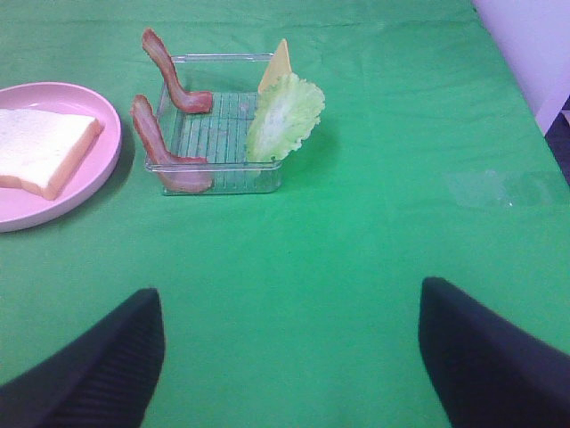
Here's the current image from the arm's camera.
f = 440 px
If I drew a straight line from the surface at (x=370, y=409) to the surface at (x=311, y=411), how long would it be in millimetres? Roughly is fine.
43
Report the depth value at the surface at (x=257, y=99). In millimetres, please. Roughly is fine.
553
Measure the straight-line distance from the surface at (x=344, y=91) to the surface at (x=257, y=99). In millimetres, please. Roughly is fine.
111
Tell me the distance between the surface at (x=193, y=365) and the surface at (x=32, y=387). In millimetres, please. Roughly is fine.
291
